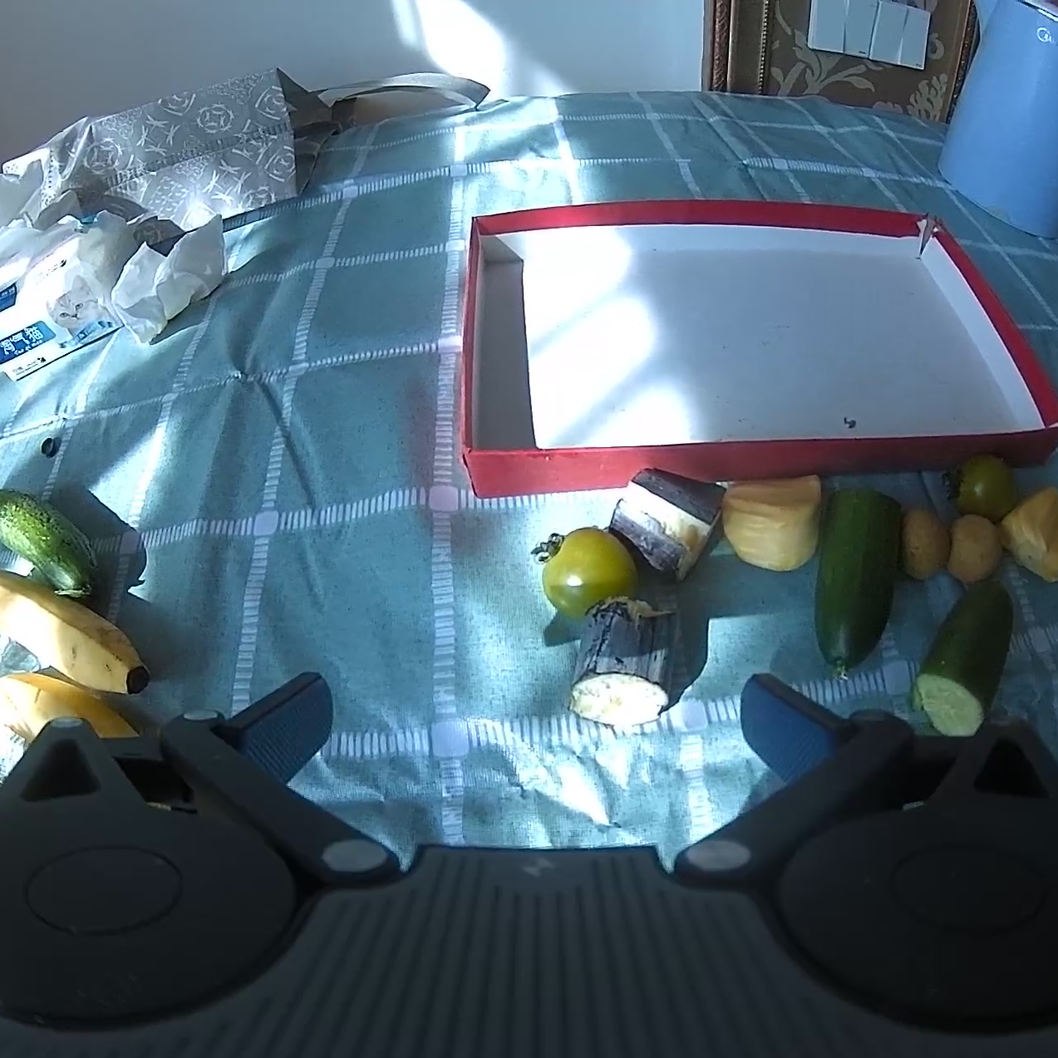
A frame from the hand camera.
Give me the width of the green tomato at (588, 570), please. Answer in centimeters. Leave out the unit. 3.5
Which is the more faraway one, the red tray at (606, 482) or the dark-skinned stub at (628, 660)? red tray
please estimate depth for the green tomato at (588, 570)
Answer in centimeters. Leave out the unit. 22.2
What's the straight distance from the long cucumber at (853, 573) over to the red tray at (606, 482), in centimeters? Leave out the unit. 10.8
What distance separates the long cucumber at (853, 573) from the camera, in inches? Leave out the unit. 8.5
